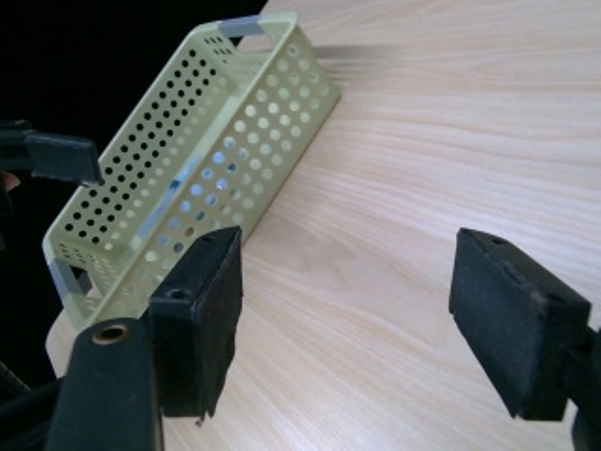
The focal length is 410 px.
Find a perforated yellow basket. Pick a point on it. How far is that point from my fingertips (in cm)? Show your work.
Where the fingertips would meet: at (339, 249), depth ≈ 11.2 cm
Perforated yellow basket: at (124, 233), depth ≈ 48.2 cm
Ahead = object depth - fingertip depth = 48.2 - 11.2 = 37.0 cm
Right of the fingertips ≈ -22.5 cm
Down from the fingertips ≈ 0.4 cm
Total distance = sqrt(ahead^2 + right^2 + down^2) = sqrt(37.0^2 + (-22.5)^2 + 0.4^2) = 43.3 cm
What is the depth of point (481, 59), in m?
0.29
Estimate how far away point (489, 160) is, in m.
0.25
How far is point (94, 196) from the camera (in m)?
0.47
